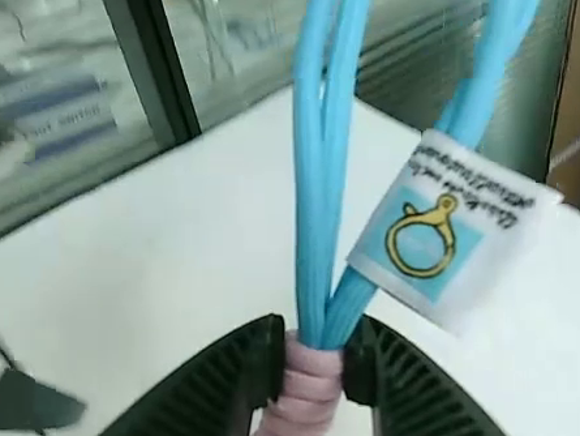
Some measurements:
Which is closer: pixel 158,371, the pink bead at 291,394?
pink bead at 291,394

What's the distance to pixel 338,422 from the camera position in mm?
415

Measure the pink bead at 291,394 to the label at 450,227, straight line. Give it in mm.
52

